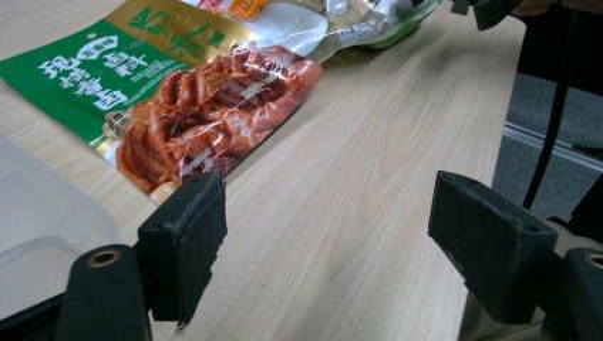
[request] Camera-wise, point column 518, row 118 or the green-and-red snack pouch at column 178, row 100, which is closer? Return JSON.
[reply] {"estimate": "green-and-red snack pouch at column 178, row 100"}
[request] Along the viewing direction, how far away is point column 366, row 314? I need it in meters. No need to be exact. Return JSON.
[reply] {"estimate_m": 0.16}
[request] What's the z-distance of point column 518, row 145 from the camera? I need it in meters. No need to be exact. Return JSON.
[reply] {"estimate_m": 1.18}
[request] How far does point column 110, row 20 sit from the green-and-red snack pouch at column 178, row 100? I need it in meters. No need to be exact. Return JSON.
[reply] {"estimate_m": 0.15}
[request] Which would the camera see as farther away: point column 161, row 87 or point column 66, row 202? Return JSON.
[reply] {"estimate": "point column 161, row 87"}
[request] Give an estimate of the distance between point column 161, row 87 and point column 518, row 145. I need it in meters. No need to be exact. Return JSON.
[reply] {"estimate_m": 1.33}
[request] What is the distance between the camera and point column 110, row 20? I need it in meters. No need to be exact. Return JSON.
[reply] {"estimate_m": 0.31}
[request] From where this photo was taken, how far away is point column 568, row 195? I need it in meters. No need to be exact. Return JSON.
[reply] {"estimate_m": 1.04}
